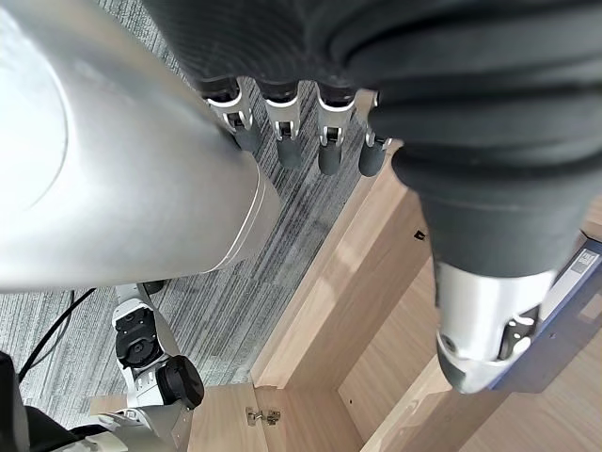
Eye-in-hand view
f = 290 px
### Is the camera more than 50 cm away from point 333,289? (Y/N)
Y

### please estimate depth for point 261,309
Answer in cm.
85.1 cm

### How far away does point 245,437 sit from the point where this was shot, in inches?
30.2 in

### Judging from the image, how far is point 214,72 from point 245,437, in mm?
891 mm

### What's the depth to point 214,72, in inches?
3.3 in

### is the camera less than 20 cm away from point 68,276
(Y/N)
Y

